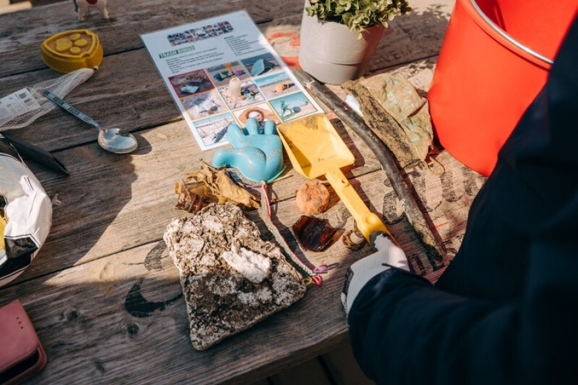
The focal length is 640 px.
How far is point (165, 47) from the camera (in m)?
1.067
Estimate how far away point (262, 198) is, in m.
0.880
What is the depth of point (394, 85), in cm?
98.4
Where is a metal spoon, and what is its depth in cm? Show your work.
Pixel: (104, 134)
Endpoints: (44, 92), (133, 150)
Span in pixels = √((133 - 44)² + (150 - 92)²) = 106 px
Actual span ≈ 15.3 cm
Distance from the camera = focal length · actual span / span in pixels = 640 · 15.3 / 106 = 92.4 cm
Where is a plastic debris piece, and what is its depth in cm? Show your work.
Pixel: (210, 189)
Endpoints: (175, 187), (257, 198)
Span in pixels = √((257 - 175)² + (198 - 187)²) = 83 px
Actual span ≈ 11.5 cm
Distance from the camera = focal length · actual span / span in pixels = 640 · 11.5 / 83 = 88.7 cm
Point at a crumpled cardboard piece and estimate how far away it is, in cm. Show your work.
Pixel: (395, 115)
Endpoints: (365, 78), (426, 155)
Span in pixels = √((426 - 365)² + (155 - 78)²) = 98 px
Actual span ≈ 14.9 cm
Distance from the camera = focal length · actual span / span in pixels = 640 · 14.9 / 98 = 97.3 cm
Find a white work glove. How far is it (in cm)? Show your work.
Pixel: (372, 267)
Endpoints: (341, 302), (394, 243)
Span in pixels = √((394 - 341)² + (302 - 243)²) = 79 px
Actual span ≈ 9.9 cm
Distance from the camera = focal length · actual span / span in pixels = 640 · 9.9 / 79 = 80.2 cm
